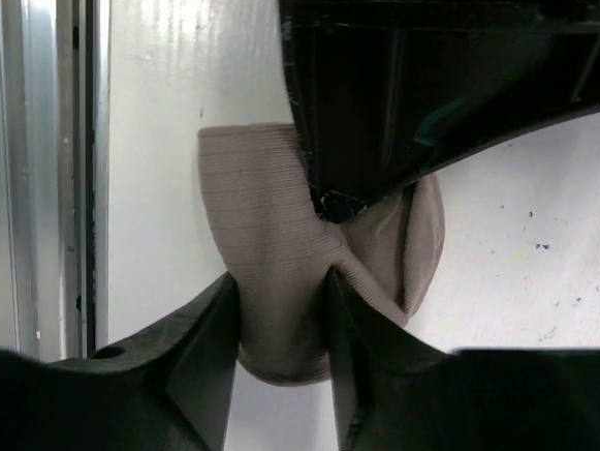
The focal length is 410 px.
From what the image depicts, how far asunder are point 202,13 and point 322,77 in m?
0.07

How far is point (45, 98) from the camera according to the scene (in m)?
0.14

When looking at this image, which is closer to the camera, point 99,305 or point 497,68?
point 497,68

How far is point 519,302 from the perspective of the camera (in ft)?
0.59

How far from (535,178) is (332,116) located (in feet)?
0.35

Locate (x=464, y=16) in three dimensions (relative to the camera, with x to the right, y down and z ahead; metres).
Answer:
(0.030, -0.038, 0.073)

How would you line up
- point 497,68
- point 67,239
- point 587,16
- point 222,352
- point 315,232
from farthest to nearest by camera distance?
point 67,239, point 315,232, point 222,352, point 497,68, point 587,16

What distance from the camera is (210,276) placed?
0.17m

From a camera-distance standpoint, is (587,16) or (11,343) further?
(11,343)

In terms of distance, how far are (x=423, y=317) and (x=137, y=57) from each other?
15.3 cm

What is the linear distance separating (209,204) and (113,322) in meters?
0.08

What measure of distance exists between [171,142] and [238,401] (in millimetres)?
117

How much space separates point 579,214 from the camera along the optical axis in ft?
0.56

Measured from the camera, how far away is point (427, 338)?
0.18m

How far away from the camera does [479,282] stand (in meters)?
0.17

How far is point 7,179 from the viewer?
0.15 m

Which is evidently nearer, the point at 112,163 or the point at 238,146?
the point at 238,146

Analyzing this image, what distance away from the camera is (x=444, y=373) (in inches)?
1.51

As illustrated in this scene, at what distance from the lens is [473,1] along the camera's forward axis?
2.80 inches

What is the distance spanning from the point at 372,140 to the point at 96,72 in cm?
10.3

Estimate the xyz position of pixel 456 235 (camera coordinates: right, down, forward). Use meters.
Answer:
(0.065, 0.004, 0.168)

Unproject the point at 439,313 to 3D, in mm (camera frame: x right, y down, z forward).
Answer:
(61, 39, 177)

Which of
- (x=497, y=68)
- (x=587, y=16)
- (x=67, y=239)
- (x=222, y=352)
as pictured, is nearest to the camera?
(x=587, y=16)
